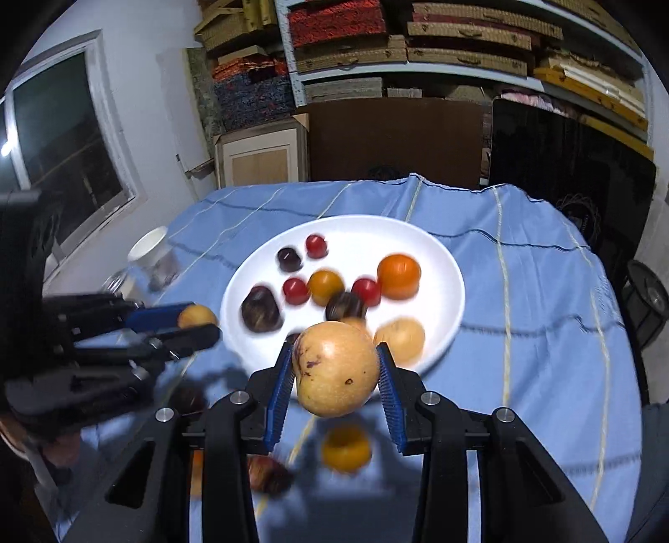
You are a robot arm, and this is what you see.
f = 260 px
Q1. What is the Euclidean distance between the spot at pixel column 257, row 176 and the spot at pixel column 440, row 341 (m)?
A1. about 1.385 m

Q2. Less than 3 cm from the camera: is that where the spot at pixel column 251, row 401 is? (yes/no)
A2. no

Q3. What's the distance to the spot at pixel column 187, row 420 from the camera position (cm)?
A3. about 6.6 cm

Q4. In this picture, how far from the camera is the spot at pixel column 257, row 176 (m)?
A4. about 1.300 m

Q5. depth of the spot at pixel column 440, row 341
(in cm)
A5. about 19.6 cm

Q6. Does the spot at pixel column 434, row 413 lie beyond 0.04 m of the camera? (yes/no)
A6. yes

